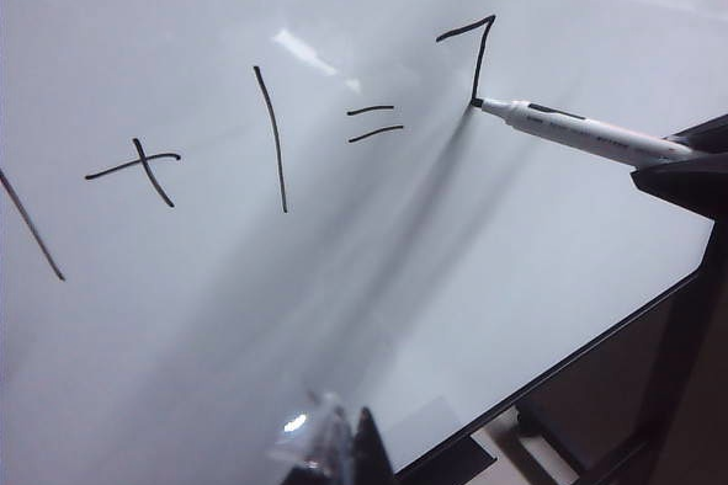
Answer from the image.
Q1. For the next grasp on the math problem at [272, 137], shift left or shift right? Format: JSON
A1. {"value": "left"}

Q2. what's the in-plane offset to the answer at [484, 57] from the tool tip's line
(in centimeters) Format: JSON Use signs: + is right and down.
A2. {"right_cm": 4.8, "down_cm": -0.8}

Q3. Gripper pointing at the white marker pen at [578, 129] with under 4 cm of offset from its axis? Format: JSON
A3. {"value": false}

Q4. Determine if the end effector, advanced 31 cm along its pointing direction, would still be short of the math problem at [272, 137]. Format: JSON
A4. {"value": false}

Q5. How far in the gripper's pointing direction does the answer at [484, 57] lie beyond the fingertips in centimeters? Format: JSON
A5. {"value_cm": 22.2}

